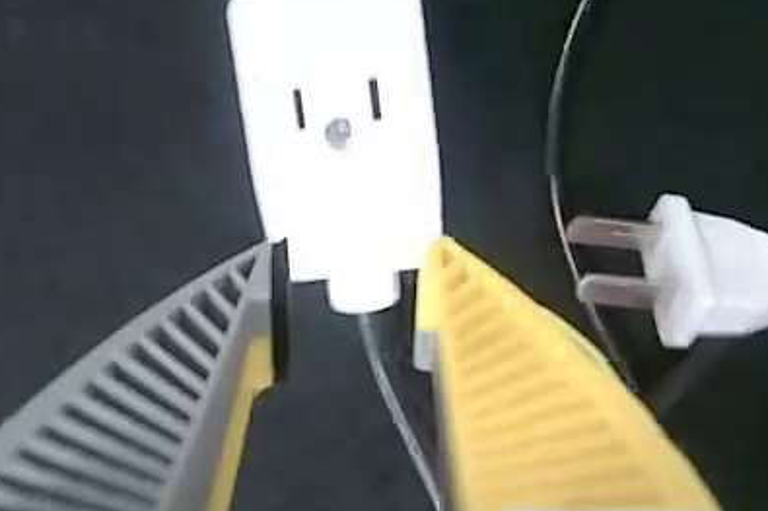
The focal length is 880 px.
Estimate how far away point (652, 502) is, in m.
0.077
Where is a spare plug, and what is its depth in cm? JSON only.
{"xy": [716, 274], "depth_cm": 14.4}
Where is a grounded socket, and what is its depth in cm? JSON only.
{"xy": [333, 103], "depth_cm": 14.1}
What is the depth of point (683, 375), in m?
0.166
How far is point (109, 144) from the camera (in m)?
0.165
